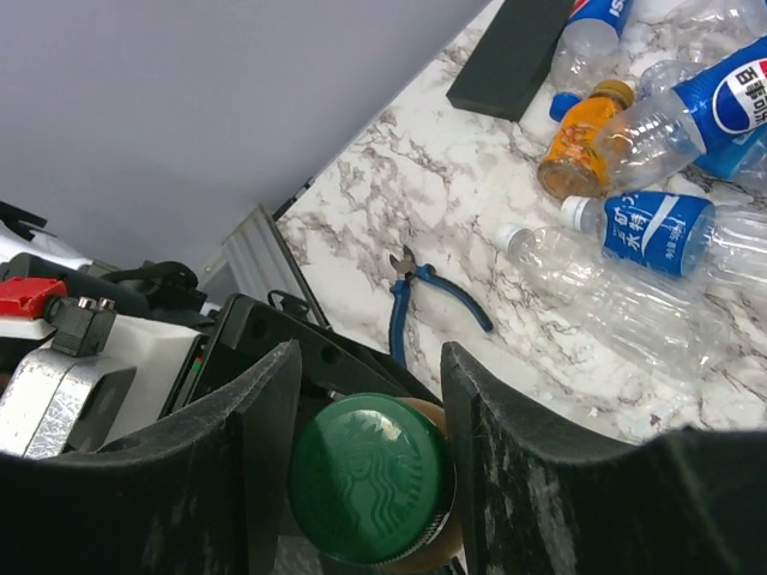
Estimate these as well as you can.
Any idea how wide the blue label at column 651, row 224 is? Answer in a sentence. To fit around the blue label at column 651, row 224, the fingers should spread 6.7 centimeters.
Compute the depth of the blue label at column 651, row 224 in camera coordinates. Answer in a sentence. The blue label at column 651, row 224 lies at roughly 36.6 centimeters from the camera.
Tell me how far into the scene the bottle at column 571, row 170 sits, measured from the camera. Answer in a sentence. The photo places the bottle at column 571, row 170 at a depth of 42.0 centimeters.
